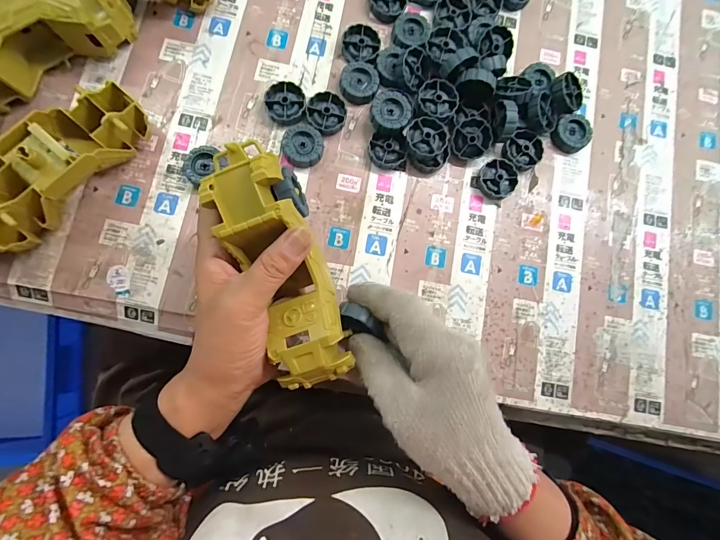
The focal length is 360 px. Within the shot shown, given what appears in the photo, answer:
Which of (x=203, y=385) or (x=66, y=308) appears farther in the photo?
(x=66, y=308)

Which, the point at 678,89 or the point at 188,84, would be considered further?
the point at 678,89

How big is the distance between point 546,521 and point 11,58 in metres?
0.568

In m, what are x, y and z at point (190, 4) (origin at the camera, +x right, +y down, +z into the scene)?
(-0.167, -0.261, 0.358)

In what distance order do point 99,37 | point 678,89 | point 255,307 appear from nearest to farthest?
point 255,307, point 99,37, point 678,89

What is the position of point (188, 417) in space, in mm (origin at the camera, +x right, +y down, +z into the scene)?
(-111, 95, 236)

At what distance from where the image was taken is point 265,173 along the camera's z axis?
0.225m

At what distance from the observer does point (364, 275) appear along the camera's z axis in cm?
34.7

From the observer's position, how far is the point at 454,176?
372 mm

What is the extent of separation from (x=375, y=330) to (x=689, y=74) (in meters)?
0.474

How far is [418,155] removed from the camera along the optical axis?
346mm

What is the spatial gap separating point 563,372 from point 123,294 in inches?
16.50

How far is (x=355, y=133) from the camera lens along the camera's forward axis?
0.365 metres

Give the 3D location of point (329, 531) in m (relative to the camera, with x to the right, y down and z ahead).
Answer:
(-0.021, 0.178, 0.249)

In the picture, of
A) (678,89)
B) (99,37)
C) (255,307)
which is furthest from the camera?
(678,89)

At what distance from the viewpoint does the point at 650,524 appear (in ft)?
2.873

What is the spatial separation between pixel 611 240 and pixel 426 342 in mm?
272

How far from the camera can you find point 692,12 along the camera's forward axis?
0.428 m

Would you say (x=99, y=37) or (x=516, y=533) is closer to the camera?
(x=516, y=533)

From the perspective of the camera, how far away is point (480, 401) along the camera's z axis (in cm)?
23.5

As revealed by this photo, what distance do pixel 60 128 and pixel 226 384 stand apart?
27.4cm

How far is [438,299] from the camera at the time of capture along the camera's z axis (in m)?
0.352

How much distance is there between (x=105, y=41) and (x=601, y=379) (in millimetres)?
568
